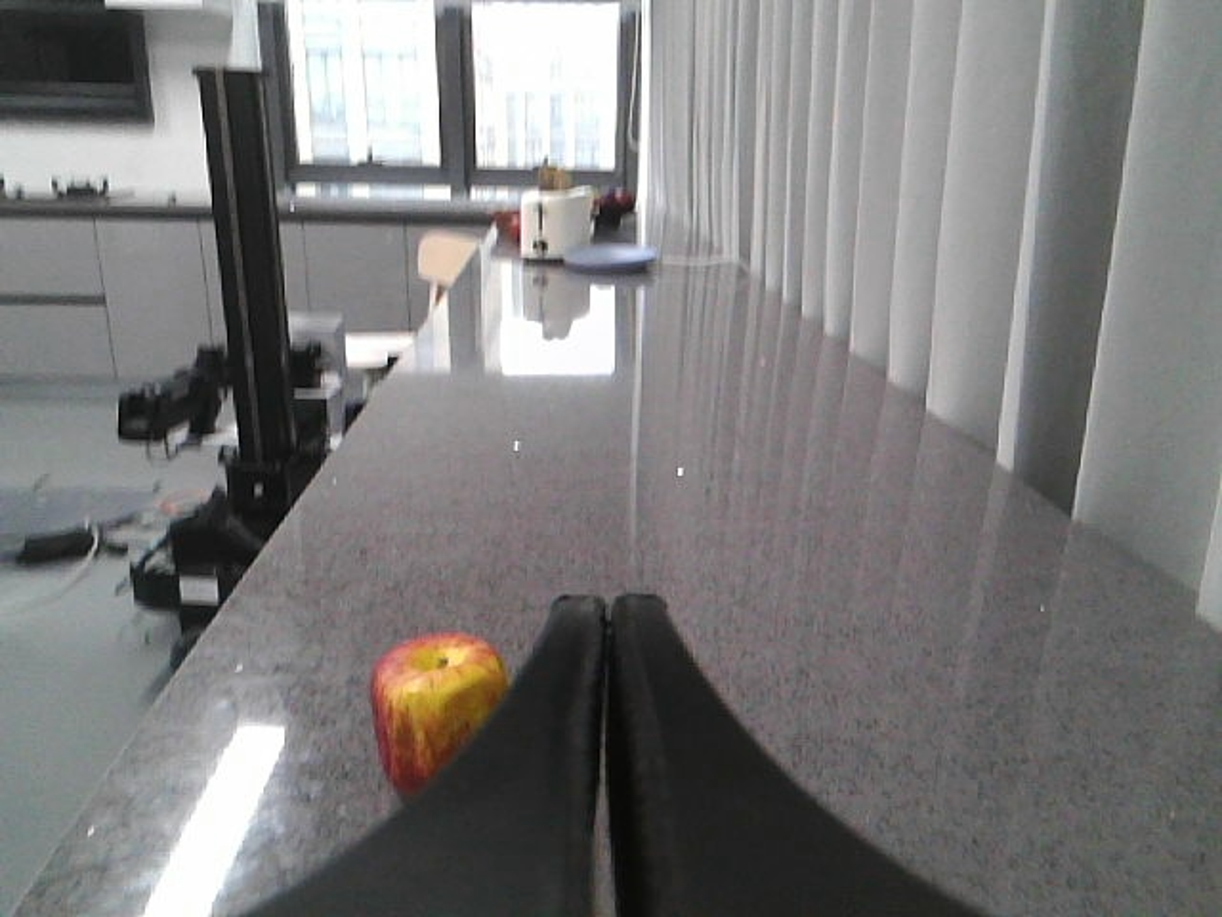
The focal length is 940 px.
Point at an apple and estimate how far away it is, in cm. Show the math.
Location: (434, 688)
Endpoints: (379, 744), (481, 642)
Size in pixels = √((481 − 379)² + (744 − 642)²) = 144 px
True size ≈ 6.5 cm
Distance = focal length × true size / size in pixels = 940 × 6.5 / 144 = 42.4 cm
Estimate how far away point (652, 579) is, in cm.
65.2
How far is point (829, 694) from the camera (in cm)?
52.5
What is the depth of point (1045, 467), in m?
0.828
